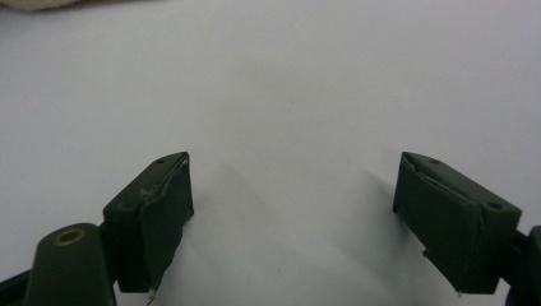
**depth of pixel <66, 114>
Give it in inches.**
5

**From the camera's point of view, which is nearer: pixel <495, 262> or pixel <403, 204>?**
pixel <495, 262>

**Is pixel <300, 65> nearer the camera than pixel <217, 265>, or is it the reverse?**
pixel <217, 265>

